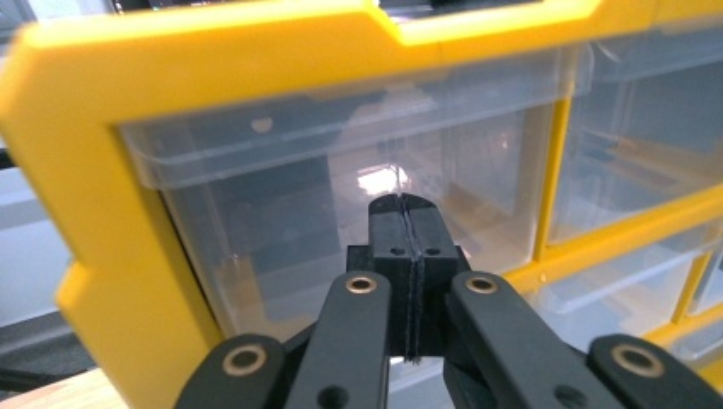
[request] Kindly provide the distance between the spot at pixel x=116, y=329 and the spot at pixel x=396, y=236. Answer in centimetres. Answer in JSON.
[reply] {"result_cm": 6.8}
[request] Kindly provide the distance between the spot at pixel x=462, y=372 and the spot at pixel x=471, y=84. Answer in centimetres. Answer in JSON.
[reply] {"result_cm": 6.9}
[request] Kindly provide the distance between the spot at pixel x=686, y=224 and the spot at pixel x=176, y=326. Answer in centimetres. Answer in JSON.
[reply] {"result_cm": 21.3}
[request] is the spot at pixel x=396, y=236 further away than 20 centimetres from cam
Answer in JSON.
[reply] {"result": false}
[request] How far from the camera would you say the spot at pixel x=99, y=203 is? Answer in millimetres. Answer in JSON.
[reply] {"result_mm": 71}
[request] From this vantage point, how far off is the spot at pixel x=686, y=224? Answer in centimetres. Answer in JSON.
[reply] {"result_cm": 17.1}
